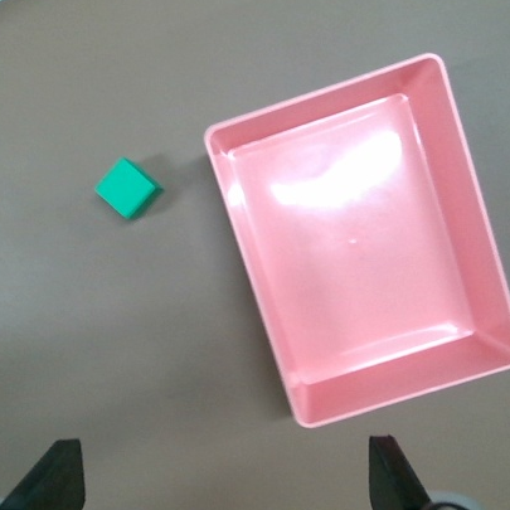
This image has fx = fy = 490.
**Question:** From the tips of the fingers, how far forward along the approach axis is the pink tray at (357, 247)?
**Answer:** 0.422 m

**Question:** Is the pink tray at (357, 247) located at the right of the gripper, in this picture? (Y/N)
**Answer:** Y

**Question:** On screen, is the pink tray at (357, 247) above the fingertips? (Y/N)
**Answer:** Y

